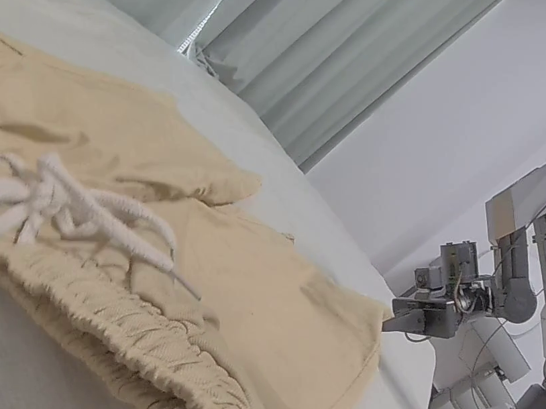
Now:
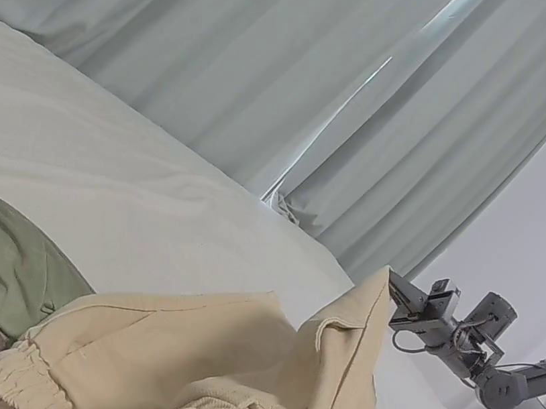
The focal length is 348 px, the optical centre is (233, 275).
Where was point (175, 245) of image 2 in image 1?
[66, 39]
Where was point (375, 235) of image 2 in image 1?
[300, 94]
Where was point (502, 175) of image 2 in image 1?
[433, 45]
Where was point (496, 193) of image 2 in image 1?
[426, 63]
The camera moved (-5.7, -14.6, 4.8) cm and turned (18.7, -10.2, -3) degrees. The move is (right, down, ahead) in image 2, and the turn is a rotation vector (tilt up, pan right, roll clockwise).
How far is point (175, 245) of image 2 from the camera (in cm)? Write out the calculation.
In image 1: (66, 39)
Lens distortion: too large to triangulate
Depth by eye: about 46.5 cm
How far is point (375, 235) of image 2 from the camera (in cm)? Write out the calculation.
In image 1: (300, 94)
Lens distortion: too large to triangulate
Depth by eye: about 186.7 cm
